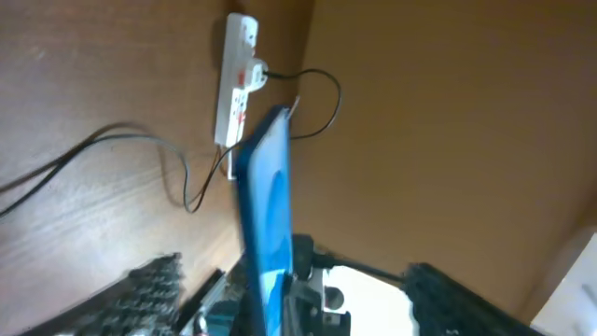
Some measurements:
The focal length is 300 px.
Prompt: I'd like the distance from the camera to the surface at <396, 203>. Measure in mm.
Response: 860 mm

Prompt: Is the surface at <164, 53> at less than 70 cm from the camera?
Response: Yes

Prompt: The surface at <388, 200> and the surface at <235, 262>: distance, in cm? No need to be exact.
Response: 46 cm

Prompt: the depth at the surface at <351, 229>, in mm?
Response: 939 mm

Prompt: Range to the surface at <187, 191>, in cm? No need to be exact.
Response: 48 cm

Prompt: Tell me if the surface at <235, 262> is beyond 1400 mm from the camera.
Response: No

